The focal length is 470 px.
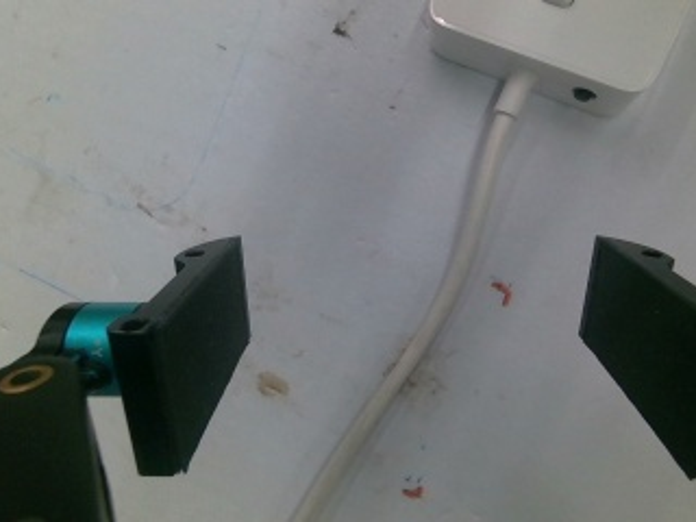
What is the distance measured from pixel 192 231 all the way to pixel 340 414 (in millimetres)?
110

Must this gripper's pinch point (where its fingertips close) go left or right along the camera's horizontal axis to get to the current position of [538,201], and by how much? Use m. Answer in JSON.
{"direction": "right", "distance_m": 0.063}

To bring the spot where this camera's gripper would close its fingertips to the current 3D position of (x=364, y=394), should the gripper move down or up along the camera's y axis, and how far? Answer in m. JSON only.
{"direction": "down", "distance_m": 0.052}

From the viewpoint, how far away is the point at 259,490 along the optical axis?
0.221 m

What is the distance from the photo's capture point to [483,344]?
197 mm

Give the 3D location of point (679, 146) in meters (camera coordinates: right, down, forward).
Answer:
(0.132, -0.045, 0.179)

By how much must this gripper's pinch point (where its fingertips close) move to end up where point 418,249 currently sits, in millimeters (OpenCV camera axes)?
(15, -13, 90)

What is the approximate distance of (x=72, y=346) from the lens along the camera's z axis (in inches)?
3.22

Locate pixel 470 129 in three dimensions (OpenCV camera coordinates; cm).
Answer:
(5.2, -5.6, 19.8)

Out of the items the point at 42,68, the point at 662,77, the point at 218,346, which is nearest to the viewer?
the point at 218,346

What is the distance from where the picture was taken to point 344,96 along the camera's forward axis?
21.1 cm

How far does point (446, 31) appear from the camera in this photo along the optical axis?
0.176 metres

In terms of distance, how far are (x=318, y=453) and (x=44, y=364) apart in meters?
0.162

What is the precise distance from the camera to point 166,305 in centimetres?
8.0

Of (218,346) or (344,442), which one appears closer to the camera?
(218,346)

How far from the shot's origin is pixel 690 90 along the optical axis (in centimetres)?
17.8

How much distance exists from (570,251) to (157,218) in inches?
7.45

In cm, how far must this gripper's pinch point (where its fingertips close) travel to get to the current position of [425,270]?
9.1

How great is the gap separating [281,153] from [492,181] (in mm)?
95

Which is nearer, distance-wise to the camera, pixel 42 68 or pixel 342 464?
pixel 342 464

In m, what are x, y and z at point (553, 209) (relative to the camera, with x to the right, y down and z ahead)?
(0.085, -0.021, 0.190)

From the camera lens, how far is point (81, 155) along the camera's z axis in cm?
24.3

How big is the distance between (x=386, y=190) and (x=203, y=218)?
8.8 centimetres

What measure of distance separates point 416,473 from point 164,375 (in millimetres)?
160

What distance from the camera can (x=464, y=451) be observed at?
0.653 ft

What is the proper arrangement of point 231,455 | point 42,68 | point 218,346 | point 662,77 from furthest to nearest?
point 42,68 > point 231,455 > point 662,77 > point 218,346

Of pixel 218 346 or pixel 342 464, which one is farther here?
pixel 342 464
